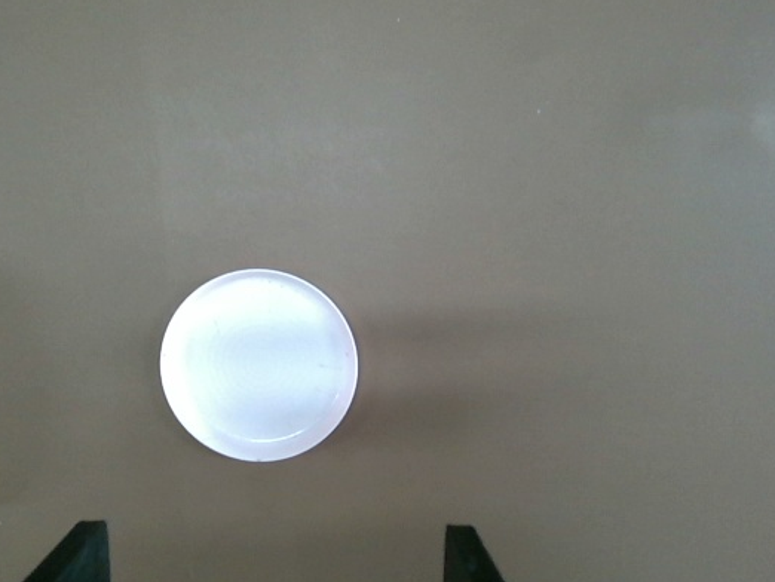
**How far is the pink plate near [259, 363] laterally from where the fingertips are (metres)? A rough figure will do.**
To line the gripper up with the pink plate near [259, 363], it needs to move 0.04 m left.

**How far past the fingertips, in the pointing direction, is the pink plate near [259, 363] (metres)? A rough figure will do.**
The approach depth from the fingertips to the pink plate near [259, 363] is about 0.39 m.

